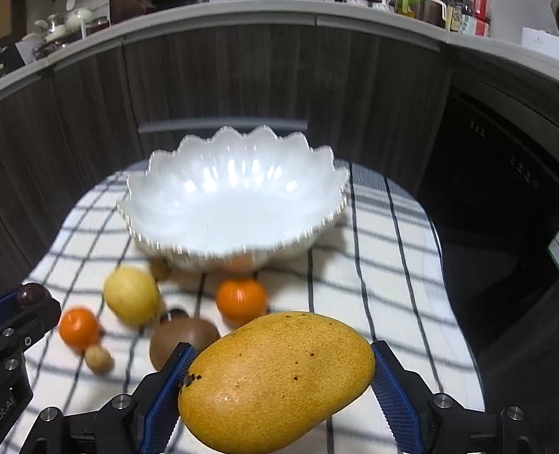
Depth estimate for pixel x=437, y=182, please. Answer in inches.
about 29.5 inches
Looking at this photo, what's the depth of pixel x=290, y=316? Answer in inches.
about 4.0 inches
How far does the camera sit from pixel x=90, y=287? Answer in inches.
about 10.9 inches
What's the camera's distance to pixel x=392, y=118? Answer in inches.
about 31.0 inches
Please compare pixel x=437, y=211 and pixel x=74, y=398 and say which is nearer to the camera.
pixel x=74, y=398
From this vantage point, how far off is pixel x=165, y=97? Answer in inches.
about 31.7 inches
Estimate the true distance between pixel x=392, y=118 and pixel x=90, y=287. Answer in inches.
about 34.8 inches
